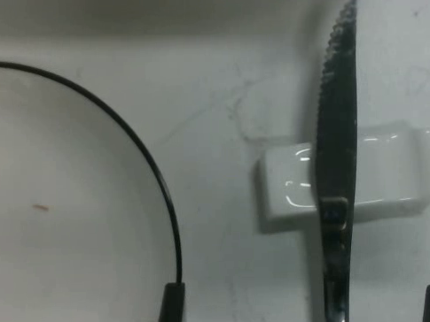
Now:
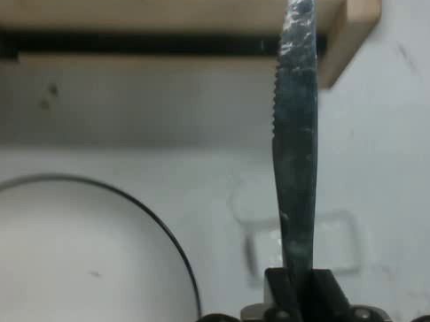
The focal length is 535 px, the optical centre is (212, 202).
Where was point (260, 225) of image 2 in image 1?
[276, 141]
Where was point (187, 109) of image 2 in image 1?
out of view
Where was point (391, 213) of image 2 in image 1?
out of view
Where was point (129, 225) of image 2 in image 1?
[91, 141]
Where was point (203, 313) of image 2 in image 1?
[192, 267]
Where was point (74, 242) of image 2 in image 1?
[15, 165]
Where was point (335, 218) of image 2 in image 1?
[388, 132]
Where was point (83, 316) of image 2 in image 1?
[25, 266]
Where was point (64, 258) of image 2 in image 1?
[1, 186]
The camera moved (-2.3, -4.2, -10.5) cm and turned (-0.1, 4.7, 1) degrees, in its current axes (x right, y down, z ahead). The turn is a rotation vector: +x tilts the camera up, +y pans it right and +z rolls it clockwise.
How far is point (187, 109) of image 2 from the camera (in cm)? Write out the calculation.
Same point in image 1: out of view, so can't triangulate
Estimated depth: about 36.1 cm
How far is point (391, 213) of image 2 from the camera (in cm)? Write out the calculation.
Same point in image 1: out of view, so can't triangulate
Estimated depth: about 35.2 cm
